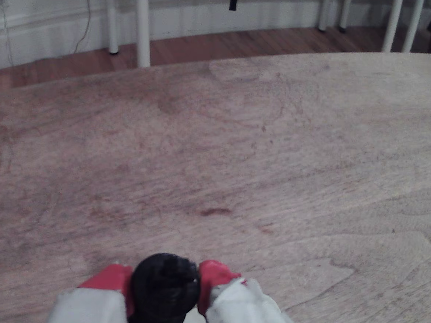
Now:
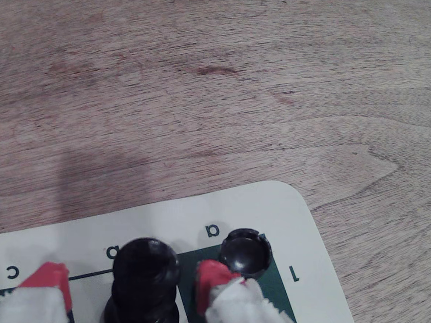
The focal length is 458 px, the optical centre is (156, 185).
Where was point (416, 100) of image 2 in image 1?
[376, 212]
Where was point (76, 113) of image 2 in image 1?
[114, 249]
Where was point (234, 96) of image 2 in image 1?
[228, 231]
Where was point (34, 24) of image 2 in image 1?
[74, 172]
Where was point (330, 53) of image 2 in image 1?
[305, 184]
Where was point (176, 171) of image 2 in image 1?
hidden
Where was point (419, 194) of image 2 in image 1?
[371, 289]
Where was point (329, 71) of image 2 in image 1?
[303, 201]
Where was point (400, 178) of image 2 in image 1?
[355, 279]
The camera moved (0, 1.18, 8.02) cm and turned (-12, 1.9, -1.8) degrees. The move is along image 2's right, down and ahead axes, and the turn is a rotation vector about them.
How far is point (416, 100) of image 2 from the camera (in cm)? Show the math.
Match in image 1: (376, 212)
Lens distortion: too large to triangulate
Estimated depth ~ 21.7 cm
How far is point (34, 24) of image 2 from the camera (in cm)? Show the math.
Match in image 1: (74, 172)
Lens distortion: too large to triangulate
Estimated depth ~ 22.8 cm
